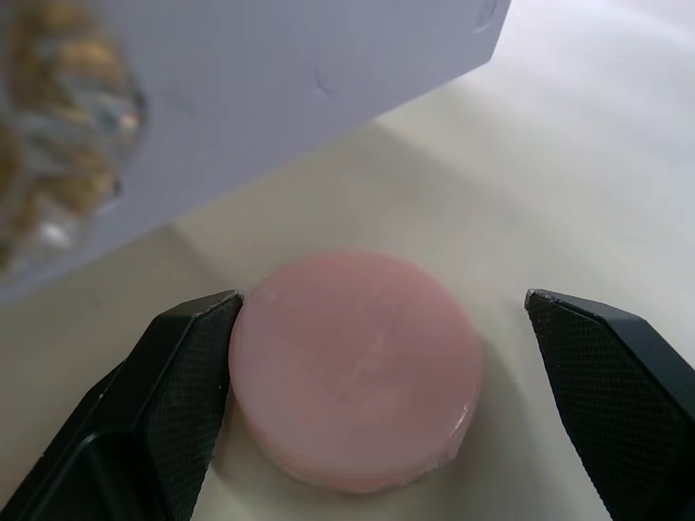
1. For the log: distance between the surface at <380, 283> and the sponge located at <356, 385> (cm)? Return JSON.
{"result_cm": 2.5}
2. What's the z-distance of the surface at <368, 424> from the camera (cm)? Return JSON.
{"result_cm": 8.6}
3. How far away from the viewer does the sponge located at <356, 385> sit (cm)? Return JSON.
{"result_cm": 9.1}
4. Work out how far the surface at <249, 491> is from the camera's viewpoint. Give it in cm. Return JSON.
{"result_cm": 8.2}
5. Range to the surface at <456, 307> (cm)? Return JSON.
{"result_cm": 10.2}
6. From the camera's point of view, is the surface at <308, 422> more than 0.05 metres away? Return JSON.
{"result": true}
